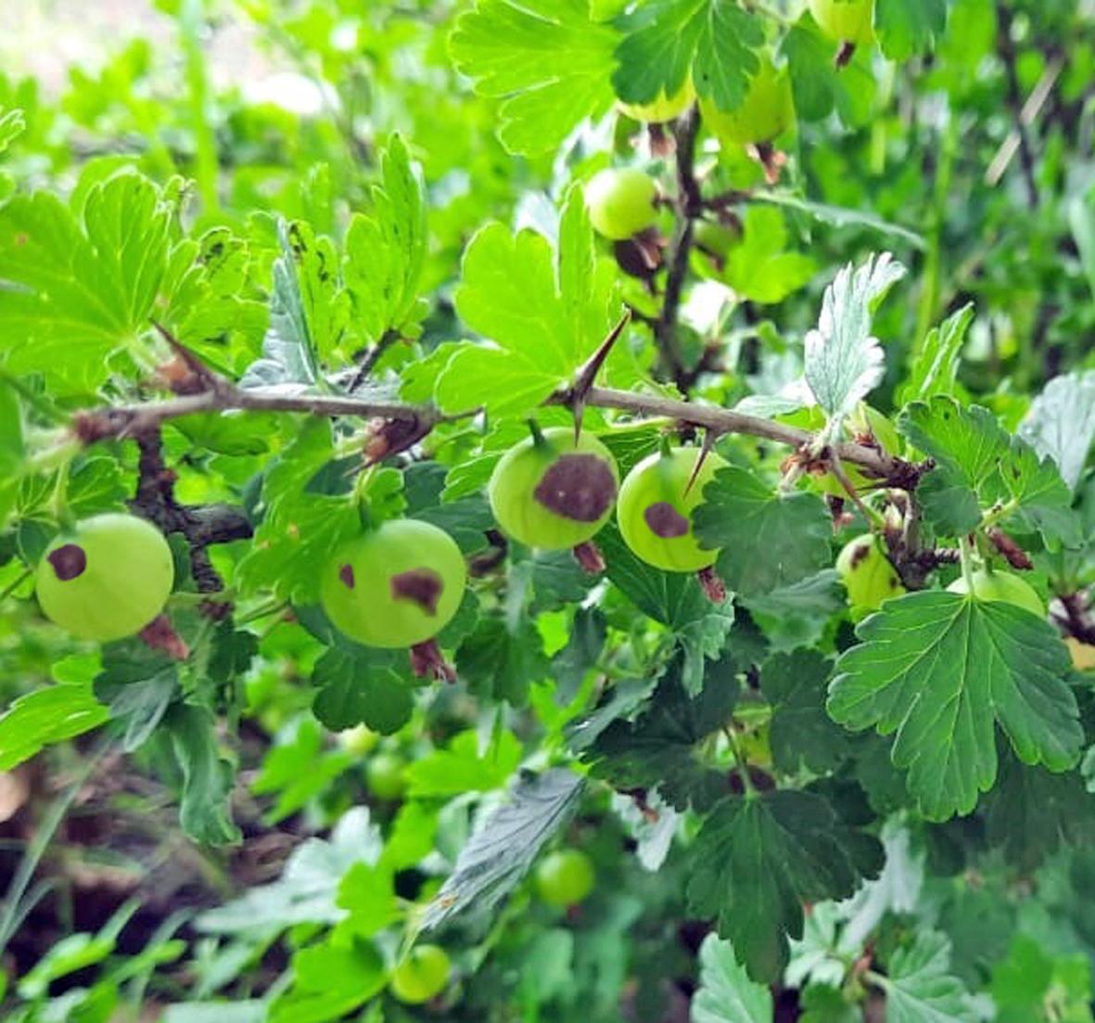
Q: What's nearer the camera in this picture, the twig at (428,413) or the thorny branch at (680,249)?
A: Measured from the camera, the closer of the twig at (428,413) and the thorny branch at (680,249) is the twig.
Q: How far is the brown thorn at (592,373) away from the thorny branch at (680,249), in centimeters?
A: As the crow flies, the brown thorn at (592,373) to the thorny branch at (680,249) is 10.1 cm.
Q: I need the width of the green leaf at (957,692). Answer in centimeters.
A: From the image, the width of the green leaf at (957,692) is estimated at 2.9 cm.
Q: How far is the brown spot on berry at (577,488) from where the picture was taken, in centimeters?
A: Measured from the camera, the brown spot on berry at (577,488) is 18.3 cm away.
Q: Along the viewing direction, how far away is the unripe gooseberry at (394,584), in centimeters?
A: In this image, the depth of the unripe gooseberry at (394,584) is roughly 18.5 cm.
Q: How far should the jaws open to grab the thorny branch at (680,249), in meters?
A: The width across the thorny branch at (680,249) works out to 0.003 m.
